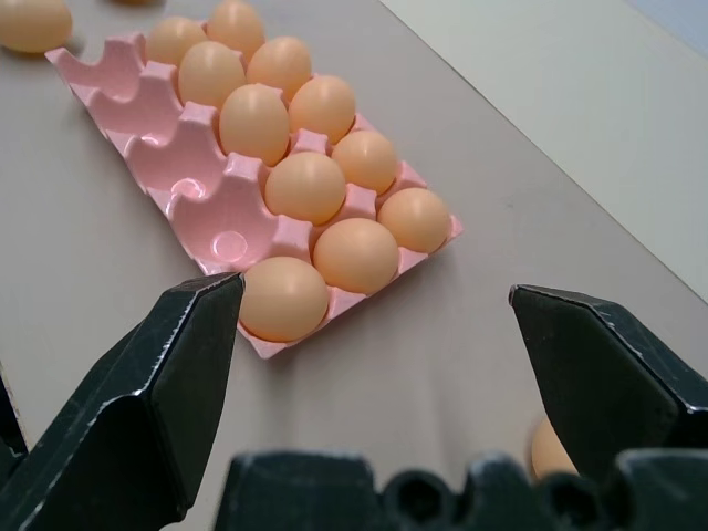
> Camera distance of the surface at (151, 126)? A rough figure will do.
256 millimetres
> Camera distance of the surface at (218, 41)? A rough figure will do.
289 millimetres
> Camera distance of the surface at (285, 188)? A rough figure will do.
220 millimetres
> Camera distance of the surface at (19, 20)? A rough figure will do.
266 millimetres
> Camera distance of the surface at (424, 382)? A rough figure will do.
217 millimetres
